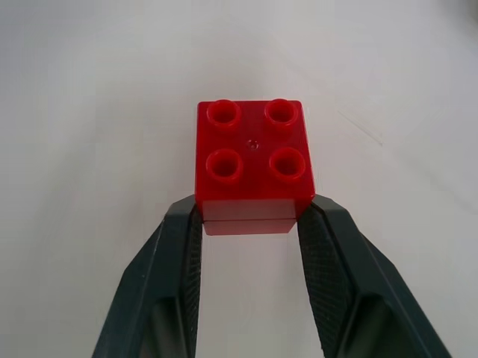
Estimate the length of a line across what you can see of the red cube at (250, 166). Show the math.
Actual span ≈ 3.2 cm
Opposite edges: (196, 167), (311, 166)
Span in the image = √((311 - 196)² + (167 - 166)²) = 115 px
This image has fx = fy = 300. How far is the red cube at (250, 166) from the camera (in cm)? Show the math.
Depth = focal length · actual span / span in the image = 300 · 3.2 / 115 = 8.3 cm
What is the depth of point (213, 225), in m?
0.097
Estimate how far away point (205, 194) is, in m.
0.079
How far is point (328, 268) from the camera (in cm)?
6.7
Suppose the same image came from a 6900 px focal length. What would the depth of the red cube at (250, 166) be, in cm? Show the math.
Depth = focal length · actual span / span in the image = 6900 · 3.2 / 115 = 192.0 cm
